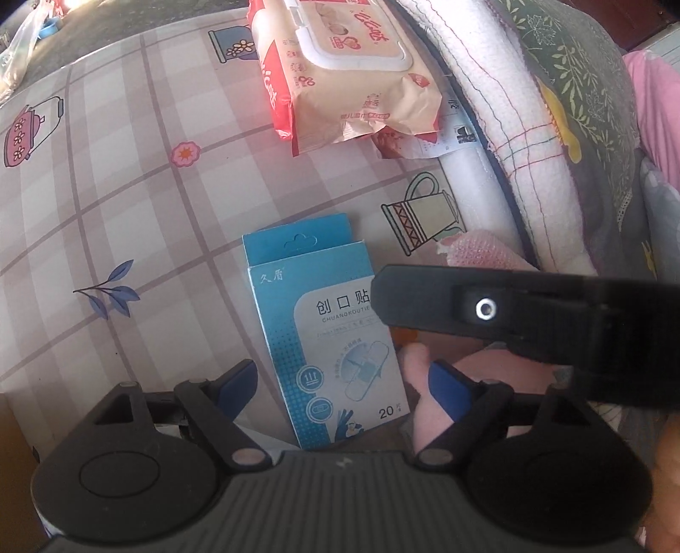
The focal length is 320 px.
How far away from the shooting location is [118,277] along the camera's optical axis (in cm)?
16.7

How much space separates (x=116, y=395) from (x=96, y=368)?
0.403ft

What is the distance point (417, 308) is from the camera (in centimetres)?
8.9

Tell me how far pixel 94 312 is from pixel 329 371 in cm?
15.7

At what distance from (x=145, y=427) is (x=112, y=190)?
7.28 inches

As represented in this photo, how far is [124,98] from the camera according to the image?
174 mm

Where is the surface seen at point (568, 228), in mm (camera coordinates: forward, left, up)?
(187, -165, 45)

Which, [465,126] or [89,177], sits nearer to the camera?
[89,177]

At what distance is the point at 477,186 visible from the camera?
224 millimetres

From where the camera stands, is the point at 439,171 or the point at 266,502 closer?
the point at 266,502

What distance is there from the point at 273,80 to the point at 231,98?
0.168ft

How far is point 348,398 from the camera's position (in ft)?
0.57

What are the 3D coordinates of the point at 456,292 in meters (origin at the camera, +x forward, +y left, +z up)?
(0.079, -0.029, -0.001)

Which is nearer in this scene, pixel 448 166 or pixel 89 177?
pixel 89 177

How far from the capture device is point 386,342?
0.593 ft

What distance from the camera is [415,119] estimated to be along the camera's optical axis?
7.65 inches

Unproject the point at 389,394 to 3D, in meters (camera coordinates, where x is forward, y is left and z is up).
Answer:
(0.182, -0.027, -0.062)

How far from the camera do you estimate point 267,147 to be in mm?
202

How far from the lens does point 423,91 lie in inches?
7.12

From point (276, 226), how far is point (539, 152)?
0.19 meters

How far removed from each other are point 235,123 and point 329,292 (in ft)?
0.47

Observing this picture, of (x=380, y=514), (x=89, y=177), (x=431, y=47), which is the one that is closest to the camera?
(x=380, y=514)

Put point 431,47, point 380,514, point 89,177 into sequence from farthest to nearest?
point 431,47 > point 89,177 > point 380,514
